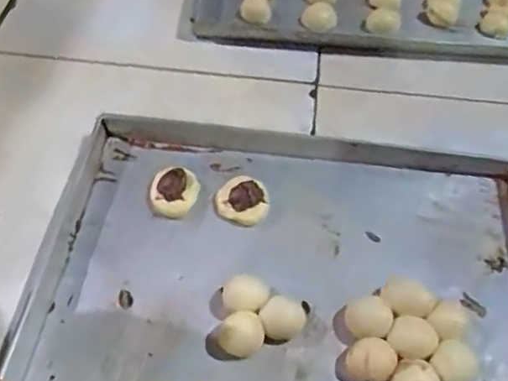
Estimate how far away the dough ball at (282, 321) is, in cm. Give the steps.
Edges: (258, 316), (307, 316)
Actual size ≈ 4.2 cm
Size in the image = 307 - 258 = 49 px
Focal length ≈ 580 px
Distance from the camera = focal length × actual size / size in the image = 580 × 4.2 / 49 = 49.7 cm
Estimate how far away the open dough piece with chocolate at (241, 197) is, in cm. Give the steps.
Edges: (214, 200), (268, 200)
Actual size ≈ 5.4 cm
Size in the image = 268 - 214 = 54 px
Distance from the camera = focal length × actual size / size in the image = 580 × 5.4 / 54 = 58.0 cm
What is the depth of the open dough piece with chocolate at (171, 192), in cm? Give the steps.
Edges: (174, 166), (174, 219)
Actual size ≈ 5.2 cm
Size in the image = 219 - 166 = 53 px
Distance from the camera = focal length × actual size / size in the image = 580 × 5.2 / 53 = 56.9 cm
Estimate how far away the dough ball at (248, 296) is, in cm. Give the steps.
Edges: (221, 293), (270, 293)
Actual size ≈ 4.3 cm
Size in the image = 270 - 221 = 49 px
Distance from the camera = focal length × actual size / size in the image = 580 × 4.3 / 49 = 50.9 cm
